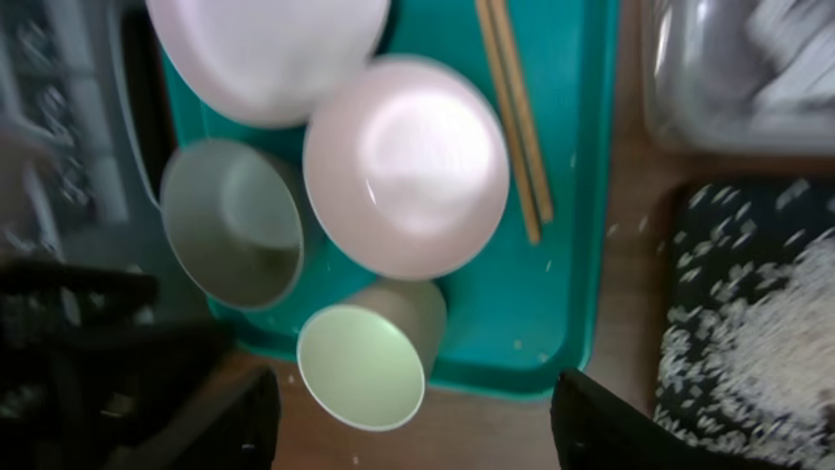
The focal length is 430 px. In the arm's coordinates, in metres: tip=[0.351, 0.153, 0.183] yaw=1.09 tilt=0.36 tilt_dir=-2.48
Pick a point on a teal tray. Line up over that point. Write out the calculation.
Teal tray: pixel (519, 294)
Going straight down, the gripper lands at: (512, 210)
Offset right in the image ≈ 0.009 m
Offset up in the image ≈ -0.055 m
Image right, in the arm's axes = (cos(yaw), sin(yaw)) = (cos(1.09), sin(1.09)) = (0.462, 0.887)
Image up, in the arm's axes = (-sin(yaw), cos(yaw)) = (-0.887, 0.462)
Move = offset right · image right + offset up · image up = 0.009 · (0.462, 0.887) + (-0.055) · (-0.887, 0.462) = (0.053, -0.017) m
Target = tip + move = (0.351, 0.153) + (0.053, -0.017) = (0.404, 0.136) m
Length of the move = √(0.053² + (-0.017)²) = 0.056 m
Lined up before moving (within 0.02 m)? 0.056 ≥ 0.02, so no
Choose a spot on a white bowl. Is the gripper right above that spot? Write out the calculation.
White bowl: pixel (407, 171)
Going straight down, the gripper lands at: (512, 210)
Offset right in the image ≈ -0.068 m
Offset up in the image ≈ 0.021 m
Image right, in the arm's axes = (cos(yaw), sin(yaw)) = (cos(1.09), sin(1.09)) = (0.462, 0.887)
Image up, in the arm's axes = (-sin(yaw), cos(yaw)) = (-0.887, 0.462)
Move = offset right · image right + offset up · image up = -0.068 · (0.462, 0.887) + 0.021 · (-0.887, 0.462) = (-0.050, -0.051) m
Target = tip + move = (0.351, 0.153) + (-0.050, -0.051) = (0.301, 0.102) m
Length of the move = √((-0.050)² + (-0.051)²) = 0.071 m
Lined up (within 0.02 m)? 0.071 ≥ 0.02, so no
